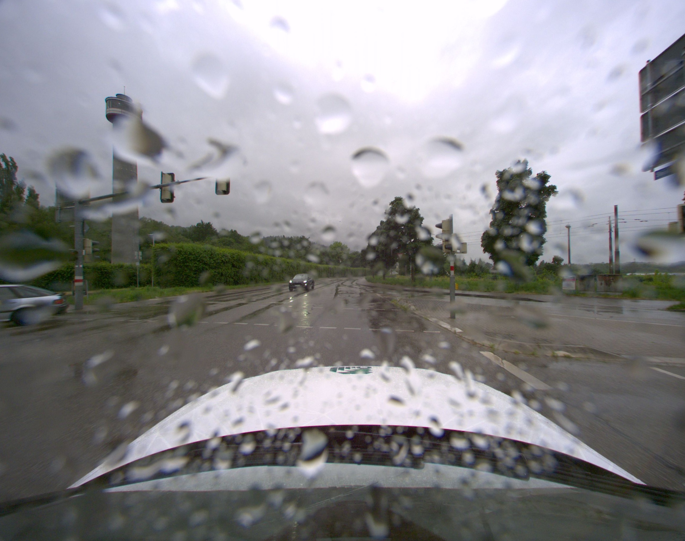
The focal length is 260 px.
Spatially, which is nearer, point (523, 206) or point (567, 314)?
point (567, 314)

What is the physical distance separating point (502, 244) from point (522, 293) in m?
4.34

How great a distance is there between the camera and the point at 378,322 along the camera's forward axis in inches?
306

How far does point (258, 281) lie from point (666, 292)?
35.1m

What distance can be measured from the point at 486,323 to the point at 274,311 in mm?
7434

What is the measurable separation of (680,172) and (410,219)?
2038 centimetres

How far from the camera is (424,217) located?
90.8 ft

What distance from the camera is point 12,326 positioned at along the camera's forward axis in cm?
827

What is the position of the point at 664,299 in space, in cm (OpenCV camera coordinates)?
(1724, 162, 1393)

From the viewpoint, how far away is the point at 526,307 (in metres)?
11.4

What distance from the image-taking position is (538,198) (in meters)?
17.3

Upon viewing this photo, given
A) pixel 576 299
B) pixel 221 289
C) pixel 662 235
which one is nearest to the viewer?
pixel 662 235

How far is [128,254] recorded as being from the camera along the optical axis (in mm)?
59142

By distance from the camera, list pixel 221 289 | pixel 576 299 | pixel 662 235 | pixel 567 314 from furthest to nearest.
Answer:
pixel 221 289, pixel 576 299, pixel 567 314, pixel 662 235

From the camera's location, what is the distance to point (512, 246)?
18.4 metres

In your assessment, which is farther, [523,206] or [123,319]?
[523,206]

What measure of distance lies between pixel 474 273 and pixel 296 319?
2858 inches

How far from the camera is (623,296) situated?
15042 mm

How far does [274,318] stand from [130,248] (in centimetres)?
7002

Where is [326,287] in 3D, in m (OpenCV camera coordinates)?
(-2.20, 1.93, 27.19)

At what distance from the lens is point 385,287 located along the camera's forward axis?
2590 cm

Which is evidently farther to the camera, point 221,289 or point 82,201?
point 221,289

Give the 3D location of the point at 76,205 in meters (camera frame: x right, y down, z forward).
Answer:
(-13.11, -3.01, 12.40)
